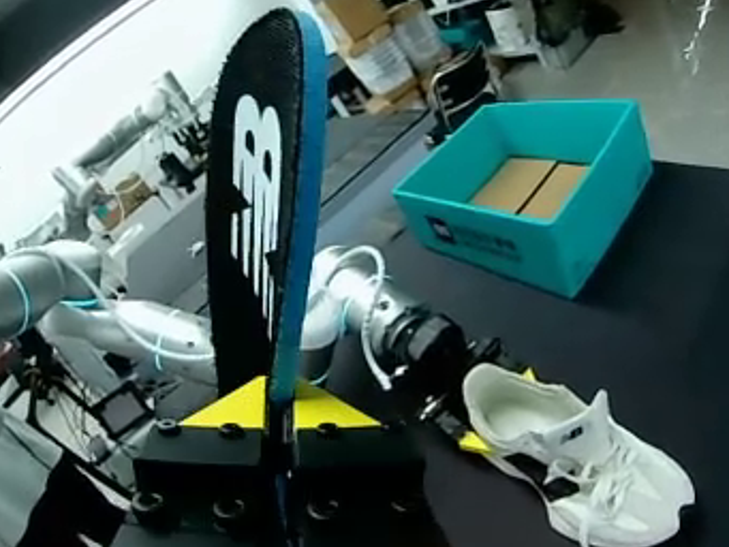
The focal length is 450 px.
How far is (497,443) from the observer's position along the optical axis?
424 millimetres

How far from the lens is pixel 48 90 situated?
3486 mm

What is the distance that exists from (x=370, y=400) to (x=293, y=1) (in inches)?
199.80

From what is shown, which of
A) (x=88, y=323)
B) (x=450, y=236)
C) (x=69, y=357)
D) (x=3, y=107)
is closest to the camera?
(x=88, y=323)

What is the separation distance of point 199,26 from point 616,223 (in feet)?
15.704

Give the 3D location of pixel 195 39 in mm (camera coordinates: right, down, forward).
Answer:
(-1746, -2494, 4074)

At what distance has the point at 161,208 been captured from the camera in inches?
159.31

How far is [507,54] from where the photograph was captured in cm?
334.5

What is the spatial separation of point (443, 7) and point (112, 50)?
3.371m

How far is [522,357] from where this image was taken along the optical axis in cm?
57.4

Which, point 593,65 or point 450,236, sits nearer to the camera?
point 450,236

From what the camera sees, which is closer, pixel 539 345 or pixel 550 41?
pixel 539 345

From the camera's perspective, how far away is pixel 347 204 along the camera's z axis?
4.561 feet

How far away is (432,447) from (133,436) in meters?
1.671

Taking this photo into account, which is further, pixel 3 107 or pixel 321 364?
pixel 3 107

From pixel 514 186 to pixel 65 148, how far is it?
455.1cm

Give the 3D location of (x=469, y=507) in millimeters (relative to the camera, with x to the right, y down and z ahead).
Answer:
(128, 265, 453)

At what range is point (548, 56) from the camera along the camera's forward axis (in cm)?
295.5

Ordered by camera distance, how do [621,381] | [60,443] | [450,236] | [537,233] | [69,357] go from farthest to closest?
[69,357], [60,443], [450,236], [537,233], [621,381]

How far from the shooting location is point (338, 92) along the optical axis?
3389mm

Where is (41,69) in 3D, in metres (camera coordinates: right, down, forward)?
(-3.207, -2.014, 3.313)

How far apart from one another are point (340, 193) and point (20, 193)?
415.9cm

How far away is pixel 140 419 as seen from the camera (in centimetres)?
169.1
